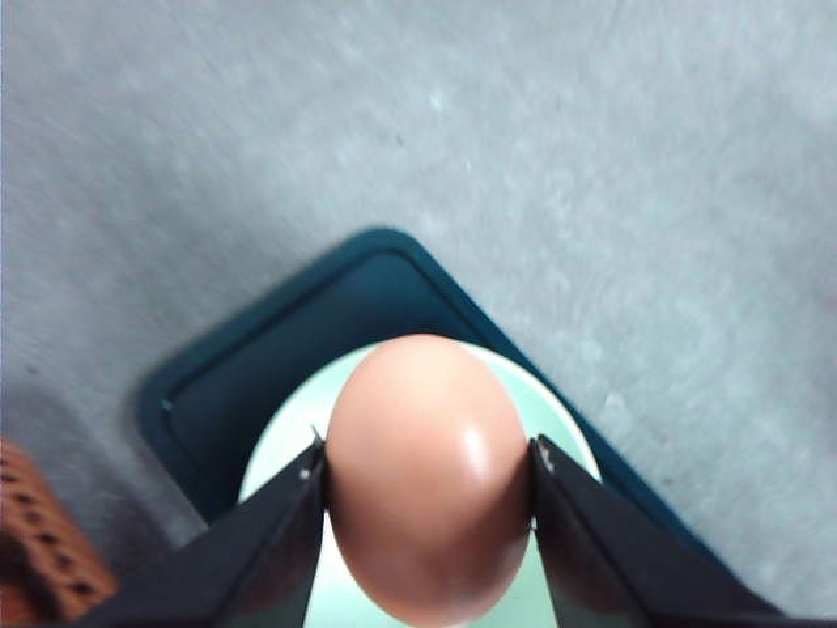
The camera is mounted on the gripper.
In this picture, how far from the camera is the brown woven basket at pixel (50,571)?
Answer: 19.7 centimeters
